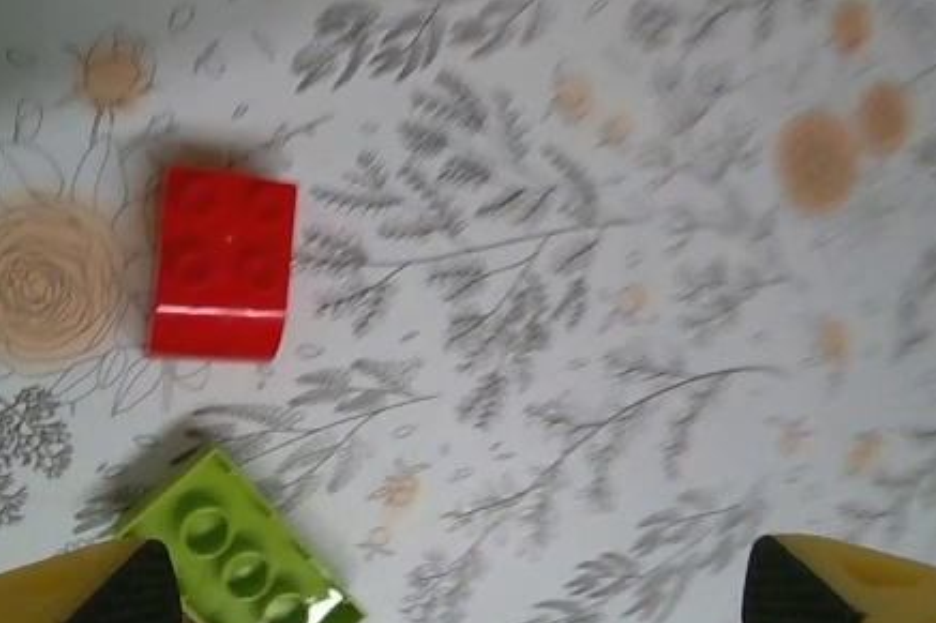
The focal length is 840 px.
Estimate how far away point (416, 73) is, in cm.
24.0
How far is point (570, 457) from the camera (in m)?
0.264
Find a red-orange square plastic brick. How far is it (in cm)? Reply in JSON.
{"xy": [225, 221], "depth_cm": 19.9}
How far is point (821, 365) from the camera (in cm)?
30.9
